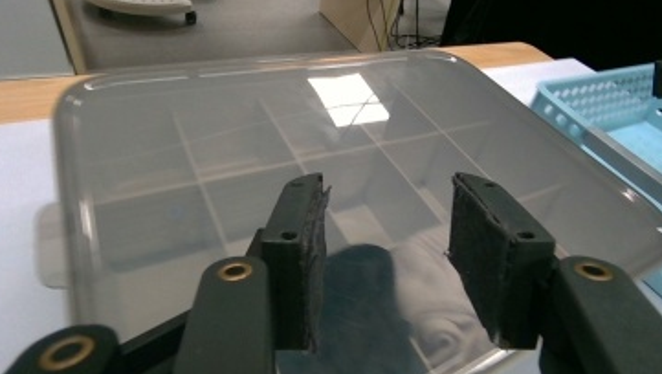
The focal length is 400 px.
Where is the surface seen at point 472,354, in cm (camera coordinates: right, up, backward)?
(6.1, -7.2, -16.9)

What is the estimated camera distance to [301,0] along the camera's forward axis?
83.83 inches

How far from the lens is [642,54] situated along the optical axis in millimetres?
998

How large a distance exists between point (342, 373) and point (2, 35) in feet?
4.632

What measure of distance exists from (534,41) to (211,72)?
4.311ft

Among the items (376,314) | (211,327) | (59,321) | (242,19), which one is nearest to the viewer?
(211,327)

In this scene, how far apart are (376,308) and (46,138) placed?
0.291 meters

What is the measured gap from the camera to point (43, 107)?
35.9 centimetres

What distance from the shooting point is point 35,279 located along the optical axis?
232 millimetres

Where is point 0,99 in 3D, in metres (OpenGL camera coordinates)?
(-0.291, 0.077, -0.358)

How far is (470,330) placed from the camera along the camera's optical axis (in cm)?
17.6

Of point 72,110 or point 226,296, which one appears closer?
point 226,296

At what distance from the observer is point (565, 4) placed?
115.0 centimetres

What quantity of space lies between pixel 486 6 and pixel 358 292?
150.5cm

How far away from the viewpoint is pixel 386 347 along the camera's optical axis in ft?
0.547

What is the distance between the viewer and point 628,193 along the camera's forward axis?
250 mm

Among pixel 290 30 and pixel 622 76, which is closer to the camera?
pixel 622 76

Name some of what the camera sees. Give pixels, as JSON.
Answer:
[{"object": "translucent lid", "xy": [233, 147]}]
